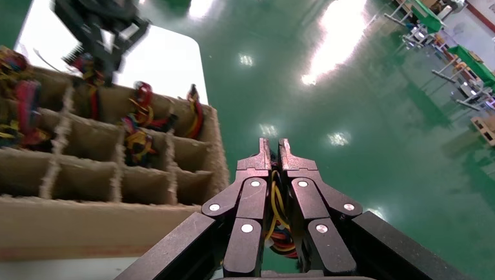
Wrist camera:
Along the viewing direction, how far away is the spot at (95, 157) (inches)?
22.5 in.
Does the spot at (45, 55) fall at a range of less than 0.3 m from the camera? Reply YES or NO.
NO.
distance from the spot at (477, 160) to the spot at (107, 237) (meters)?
5.435 m.
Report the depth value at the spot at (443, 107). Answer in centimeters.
502.1 cm.
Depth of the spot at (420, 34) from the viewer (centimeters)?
723.6 cm.
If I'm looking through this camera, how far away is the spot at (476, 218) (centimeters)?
321.5 cm.
